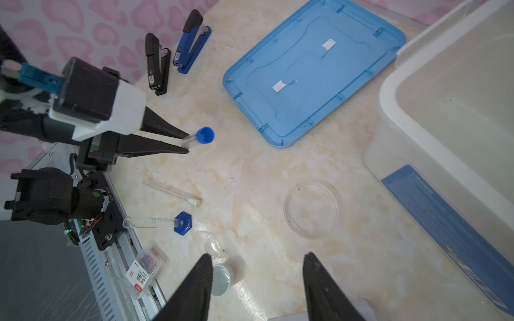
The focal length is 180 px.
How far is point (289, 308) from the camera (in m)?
0.287
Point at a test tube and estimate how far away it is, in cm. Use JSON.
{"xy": [202, 137], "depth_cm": 18.1}
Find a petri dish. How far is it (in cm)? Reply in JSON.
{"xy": [311, 205], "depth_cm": 32.1}
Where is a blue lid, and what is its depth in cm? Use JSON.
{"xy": [320, 56], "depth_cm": 39.6}
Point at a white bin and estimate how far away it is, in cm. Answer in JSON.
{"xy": [439, 155], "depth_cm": 14.5}
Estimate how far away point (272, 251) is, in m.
0.317
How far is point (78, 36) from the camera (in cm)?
46.7
